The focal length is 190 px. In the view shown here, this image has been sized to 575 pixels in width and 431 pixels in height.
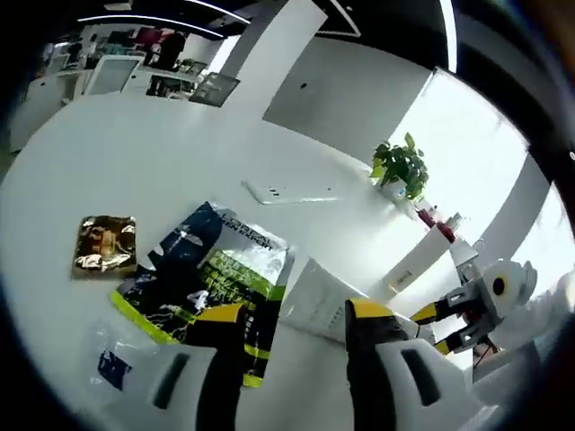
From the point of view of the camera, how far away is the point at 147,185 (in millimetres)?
169

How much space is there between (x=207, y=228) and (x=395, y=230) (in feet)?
1.724

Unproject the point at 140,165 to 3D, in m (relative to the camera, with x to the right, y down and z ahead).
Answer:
(-0.196, -0.065, 0.183)

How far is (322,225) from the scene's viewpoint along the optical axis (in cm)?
29.8

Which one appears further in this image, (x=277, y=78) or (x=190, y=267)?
(x=277, y=78)

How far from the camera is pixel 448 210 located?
1.780 meters

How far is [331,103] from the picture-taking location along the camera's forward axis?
2605mm

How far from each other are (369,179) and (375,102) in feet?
6.349

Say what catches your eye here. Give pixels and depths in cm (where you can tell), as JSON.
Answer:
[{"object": "gold packet", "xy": [105, 245]}, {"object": "clear plastic pouch", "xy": [117, 364]}, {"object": "green-and-black sachet", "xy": [211, 278], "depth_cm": 13.4}, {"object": "potted plant", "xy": [400, 166], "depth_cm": 82.5}]

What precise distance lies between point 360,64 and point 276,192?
3241 millimetres

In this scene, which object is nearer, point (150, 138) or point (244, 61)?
point (150, 138)

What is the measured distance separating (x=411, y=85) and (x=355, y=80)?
0.906m

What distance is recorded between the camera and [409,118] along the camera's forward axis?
1951mm

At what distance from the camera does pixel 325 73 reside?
2570 mm

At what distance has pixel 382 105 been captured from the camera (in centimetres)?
211.5

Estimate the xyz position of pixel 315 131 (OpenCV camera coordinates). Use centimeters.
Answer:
(40.1, -136.4, 284.5)

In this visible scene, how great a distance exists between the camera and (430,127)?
1785mm

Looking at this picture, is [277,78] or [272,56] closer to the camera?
[272,56]
